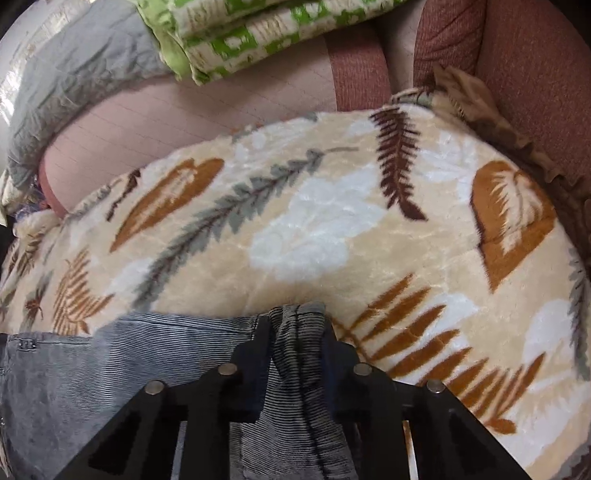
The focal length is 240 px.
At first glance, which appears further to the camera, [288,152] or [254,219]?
[288,152]

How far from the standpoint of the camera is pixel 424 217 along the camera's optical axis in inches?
6.97

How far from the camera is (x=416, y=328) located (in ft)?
0.427

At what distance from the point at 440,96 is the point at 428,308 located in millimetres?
298

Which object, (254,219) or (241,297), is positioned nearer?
(241,297)

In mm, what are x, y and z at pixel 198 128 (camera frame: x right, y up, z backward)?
(-146, 174, -324)

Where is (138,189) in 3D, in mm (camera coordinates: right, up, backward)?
(-240, 83, -312)

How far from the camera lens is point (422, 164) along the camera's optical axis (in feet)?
0.711

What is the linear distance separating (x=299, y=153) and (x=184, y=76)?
7.24 inches

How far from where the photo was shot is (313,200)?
0.678ft

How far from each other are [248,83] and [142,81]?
17.7 centimetres

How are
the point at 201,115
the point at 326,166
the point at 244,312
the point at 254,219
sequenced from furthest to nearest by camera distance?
the point at 201,115, the point at 326,166, the point at 254,219, the point at 244,312

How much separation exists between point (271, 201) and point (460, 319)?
7.11 inches

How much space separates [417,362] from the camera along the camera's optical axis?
118 mm

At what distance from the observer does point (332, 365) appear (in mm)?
79

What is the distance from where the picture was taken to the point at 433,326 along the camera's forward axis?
128mm

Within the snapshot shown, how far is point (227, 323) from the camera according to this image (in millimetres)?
152
